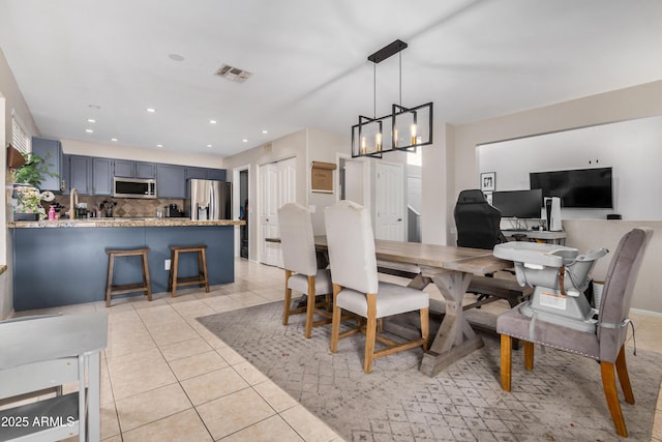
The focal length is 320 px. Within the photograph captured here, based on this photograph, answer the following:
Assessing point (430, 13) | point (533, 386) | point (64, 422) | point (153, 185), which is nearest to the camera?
point (64, 422)

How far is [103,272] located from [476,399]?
12.8 ft

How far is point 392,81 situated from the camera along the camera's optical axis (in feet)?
10.8

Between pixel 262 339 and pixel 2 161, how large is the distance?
8.08 ft

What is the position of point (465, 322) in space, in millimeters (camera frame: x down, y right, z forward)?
(726, 966, 2289)

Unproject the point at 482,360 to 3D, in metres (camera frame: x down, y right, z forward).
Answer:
(0.95, 1.03, 2.17)

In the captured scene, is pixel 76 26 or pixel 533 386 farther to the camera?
pixel 76 26

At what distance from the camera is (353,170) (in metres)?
6.06

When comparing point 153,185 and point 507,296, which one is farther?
point 153,185

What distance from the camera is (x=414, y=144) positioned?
2.76m

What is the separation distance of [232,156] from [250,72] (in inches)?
179

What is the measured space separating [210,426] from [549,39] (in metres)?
3.44

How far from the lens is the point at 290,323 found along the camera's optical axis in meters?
2.89

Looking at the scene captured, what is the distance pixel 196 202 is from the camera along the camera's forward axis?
6.95 meters

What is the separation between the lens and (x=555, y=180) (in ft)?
15.6

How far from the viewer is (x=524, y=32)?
2406 mm

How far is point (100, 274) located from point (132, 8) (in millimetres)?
2825

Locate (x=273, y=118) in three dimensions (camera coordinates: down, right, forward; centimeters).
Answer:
(-146, -82, 456)

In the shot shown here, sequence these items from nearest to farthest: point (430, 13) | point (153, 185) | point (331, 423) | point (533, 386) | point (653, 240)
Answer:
point (331, 423), point (533, 386), point (430, 13), point (653, 240), point (153, 185)

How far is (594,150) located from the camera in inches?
179

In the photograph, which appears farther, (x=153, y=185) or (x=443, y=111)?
(x=153, y=185)

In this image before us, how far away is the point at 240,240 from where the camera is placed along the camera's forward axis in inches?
288

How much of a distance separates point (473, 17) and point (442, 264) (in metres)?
1.73
